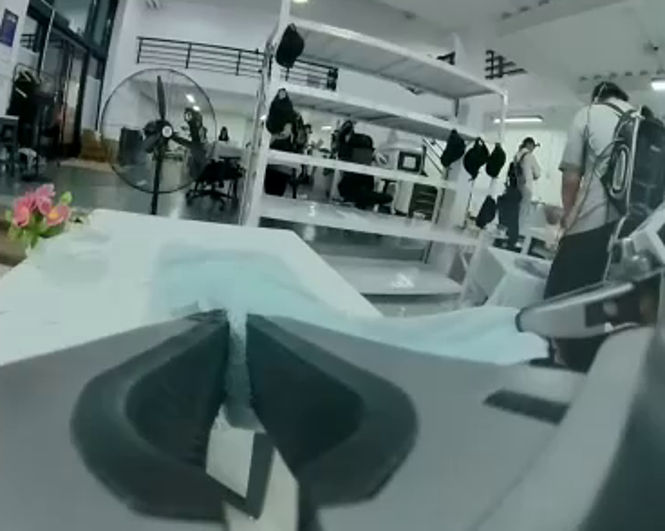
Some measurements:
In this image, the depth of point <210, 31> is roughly 469 cm.
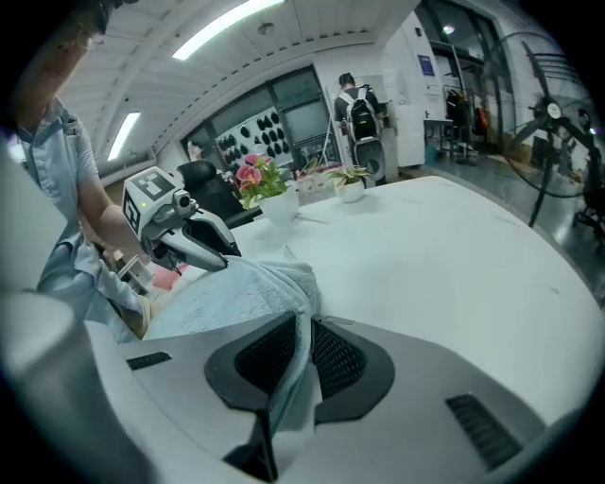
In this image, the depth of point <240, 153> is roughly 277 cm.
